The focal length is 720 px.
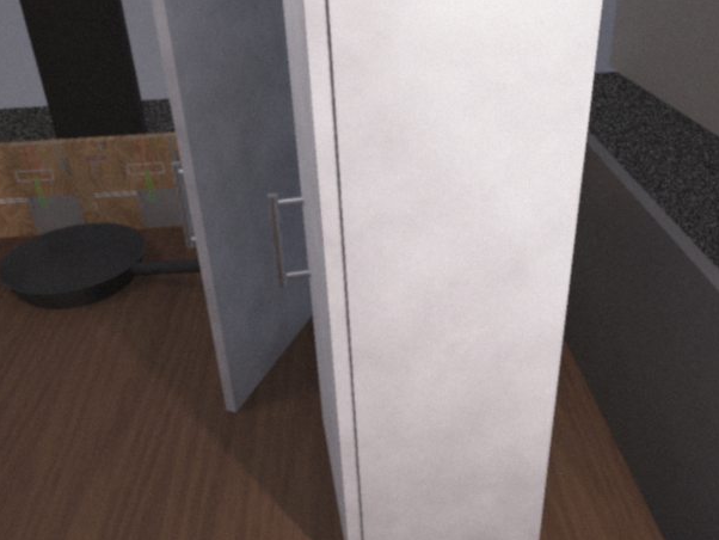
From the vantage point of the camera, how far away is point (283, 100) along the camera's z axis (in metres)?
0.911

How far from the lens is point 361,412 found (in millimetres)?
594

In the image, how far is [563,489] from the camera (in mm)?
796

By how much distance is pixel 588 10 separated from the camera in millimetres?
455

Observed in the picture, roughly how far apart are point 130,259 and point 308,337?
413mm

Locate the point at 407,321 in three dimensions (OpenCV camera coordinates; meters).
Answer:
(0.037, 0.040, 0.555)

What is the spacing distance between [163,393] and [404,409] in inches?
18.75

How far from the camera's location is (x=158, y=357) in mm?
1035

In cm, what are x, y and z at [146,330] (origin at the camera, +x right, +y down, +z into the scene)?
(-32.3, 9.2, 109.5)

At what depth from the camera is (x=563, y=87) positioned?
0.479 meters

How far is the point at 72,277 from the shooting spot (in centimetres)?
123.2

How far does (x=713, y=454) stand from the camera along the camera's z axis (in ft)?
2.677

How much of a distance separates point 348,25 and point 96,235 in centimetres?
100.3

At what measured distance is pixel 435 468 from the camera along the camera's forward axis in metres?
0.641

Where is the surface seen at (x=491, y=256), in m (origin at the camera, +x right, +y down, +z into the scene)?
(0.098, -0.010, 0.537)

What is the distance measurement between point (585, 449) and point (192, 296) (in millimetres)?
648
